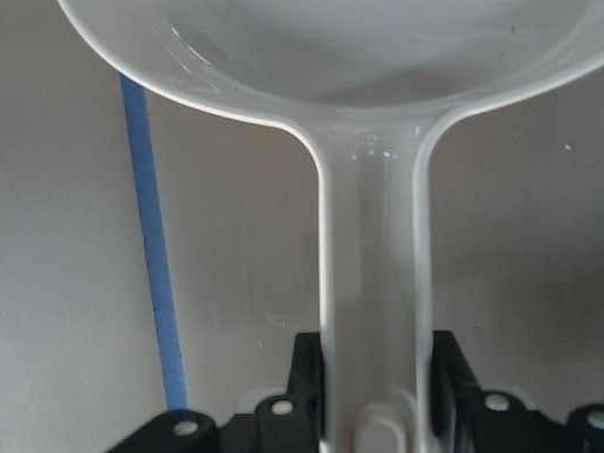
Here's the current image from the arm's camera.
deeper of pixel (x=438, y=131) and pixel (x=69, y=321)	pixel (x=69, y=321)
